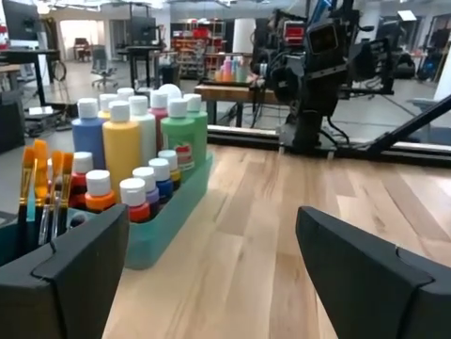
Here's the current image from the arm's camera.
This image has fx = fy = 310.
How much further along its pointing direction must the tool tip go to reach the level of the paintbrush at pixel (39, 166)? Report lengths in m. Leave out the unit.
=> 0.132
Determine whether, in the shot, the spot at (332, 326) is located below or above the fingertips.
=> below
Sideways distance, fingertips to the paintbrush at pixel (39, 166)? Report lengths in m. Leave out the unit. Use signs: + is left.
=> 0.128
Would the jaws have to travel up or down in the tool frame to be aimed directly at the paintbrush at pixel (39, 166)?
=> down
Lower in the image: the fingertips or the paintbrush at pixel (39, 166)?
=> the fingertips
